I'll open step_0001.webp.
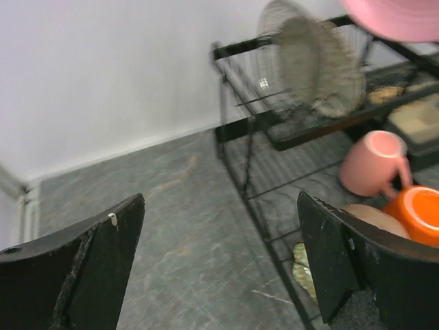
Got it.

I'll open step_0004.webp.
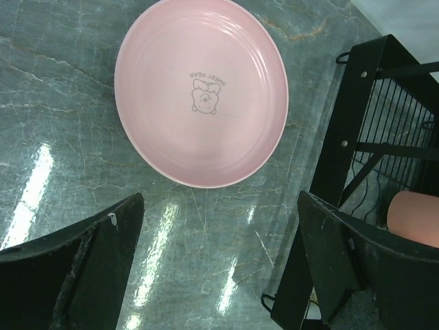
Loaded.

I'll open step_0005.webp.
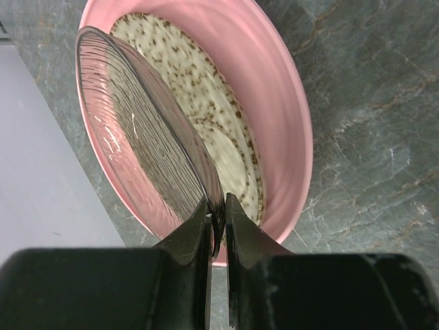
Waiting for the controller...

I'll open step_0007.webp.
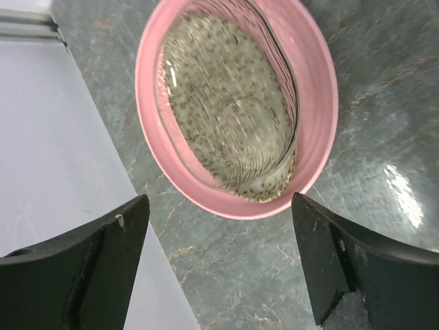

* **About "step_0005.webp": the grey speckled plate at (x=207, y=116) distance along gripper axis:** 5.4 centimeters
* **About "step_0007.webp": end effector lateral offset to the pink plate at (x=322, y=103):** right by 6.9 centimeters
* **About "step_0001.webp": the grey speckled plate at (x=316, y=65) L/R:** right
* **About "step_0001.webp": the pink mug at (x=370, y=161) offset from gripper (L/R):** right by 24.2 centimeters
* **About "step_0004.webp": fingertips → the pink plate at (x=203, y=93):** 18.2 centimeters
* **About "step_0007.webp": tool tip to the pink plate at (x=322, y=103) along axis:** 6.8 centimeters
